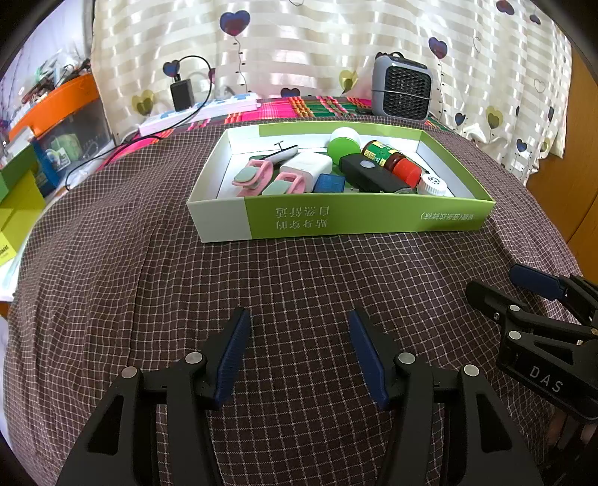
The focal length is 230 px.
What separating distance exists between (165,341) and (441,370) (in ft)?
0.449

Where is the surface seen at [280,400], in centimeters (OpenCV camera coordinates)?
(-0.8, 6.9, 9.3)

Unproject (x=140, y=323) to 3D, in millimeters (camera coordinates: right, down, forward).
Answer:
(-99, 43, 115)

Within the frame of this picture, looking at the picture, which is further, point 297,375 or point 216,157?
point 216,157

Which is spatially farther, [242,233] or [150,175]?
[150,175]

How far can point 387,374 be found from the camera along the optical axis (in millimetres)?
67

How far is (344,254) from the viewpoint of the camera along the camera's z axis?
0.487ft

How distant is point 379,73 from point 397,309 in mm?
379

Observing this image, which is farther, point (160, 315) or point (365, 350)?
point (160, 315)

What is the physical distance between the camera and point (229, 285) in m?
0.135

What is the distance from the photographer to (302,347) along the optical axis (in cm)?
11.1

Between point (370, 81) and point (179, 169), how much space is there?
476mm

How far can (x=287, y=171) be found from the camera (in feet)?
0.593

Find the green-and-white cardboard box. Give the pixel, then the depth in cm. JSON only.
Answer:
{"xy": [336, 221], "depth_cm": 14.6}

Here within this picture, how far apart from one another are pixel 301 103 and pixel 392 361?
48.6 cm

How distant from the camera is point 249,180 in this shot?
6.60 inches

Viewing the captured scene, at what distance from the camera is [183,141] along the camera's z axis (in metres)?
0.268

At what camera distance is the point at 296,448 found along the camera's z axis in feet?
0.251
